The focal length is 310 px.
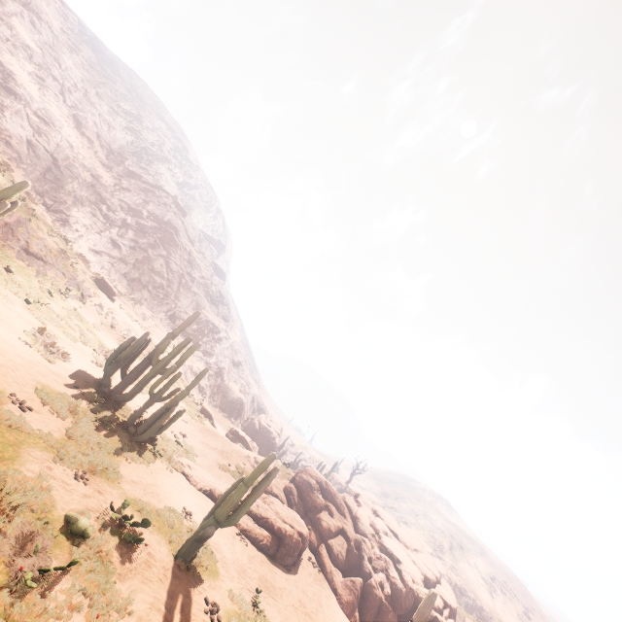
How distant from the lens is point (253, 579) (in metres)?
10.6

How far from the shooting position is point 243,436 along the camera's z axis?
32.6 m

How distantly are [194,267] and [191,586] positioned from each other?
51872mm

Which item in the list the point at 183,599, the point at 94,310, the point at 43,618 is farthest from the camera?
the point at 94,310

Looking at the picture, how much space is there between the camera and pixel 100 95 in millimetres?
60406

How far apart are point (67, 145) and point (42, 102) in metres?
6.84

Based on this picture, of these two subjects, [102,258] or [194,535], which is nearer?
[194,535]

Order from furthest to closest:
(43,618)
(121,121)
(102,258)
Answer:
1. (121,121)
2. (102,258)
3. (43,618)

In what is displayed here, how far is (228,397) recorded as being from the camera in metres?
44.9

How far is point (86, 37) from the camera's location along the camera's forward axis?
65125mm

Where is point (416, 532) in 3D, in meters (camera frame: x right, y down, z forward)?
(20.02, 41.97, 59.03)

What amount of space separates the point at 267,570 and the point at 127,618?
7938 millimetres

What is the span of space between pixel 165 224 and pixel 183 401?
37.5 m

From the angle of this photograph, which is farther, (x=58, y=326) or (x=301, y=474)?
(x=301, y=474)

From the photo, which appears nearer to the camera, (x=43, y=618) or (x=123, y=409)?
(x=43, y=618)

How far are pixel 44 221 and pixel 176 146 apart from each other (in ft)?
200

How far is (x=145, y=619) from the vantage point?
601cm

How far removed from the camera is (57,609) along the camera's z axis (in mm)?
4652

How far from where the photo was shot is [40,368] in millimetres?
11266

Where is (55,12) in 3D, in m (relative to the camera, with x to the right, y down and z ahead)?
(-48.58, -56.91, 59.22)

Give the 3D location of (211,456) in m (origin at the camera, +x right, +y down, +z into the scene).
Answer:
(-6.25, 9.12, 19.52)

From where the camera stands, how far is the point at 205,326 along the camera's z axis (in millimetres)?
47375

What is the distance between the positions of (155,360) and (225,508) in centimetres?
880
